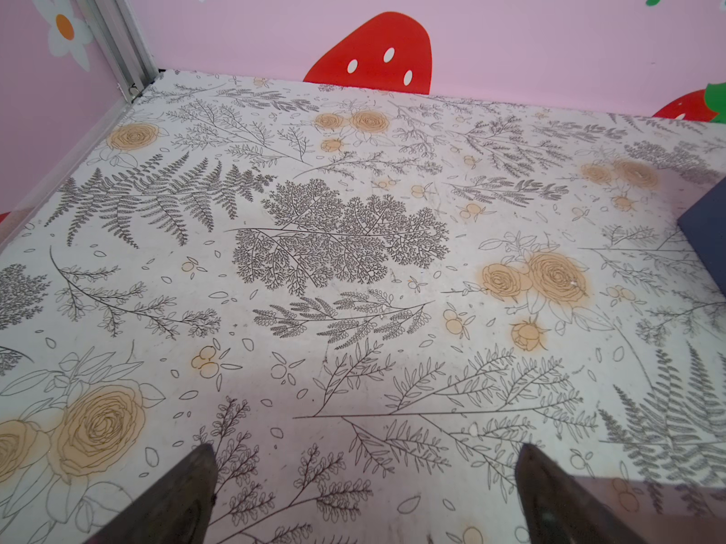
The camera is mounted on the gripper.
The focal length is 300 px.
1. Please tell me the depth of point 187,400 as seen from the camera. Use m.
0.157 m
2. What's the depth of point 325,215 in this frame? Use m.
0.239 m
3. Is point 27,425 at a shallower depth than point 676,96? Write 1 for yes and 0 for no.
1
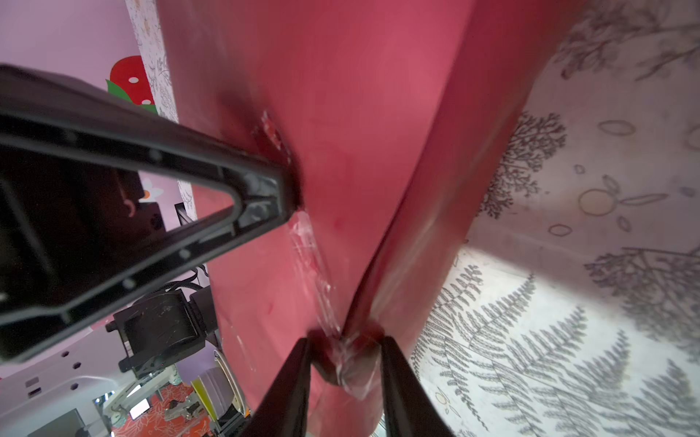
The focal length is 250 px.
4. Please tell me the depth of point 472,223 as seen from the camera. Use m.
0.113 m
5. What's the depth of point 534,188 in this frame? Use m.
0.093 m
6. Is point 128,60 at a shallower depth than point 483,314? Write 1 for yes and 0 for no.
0
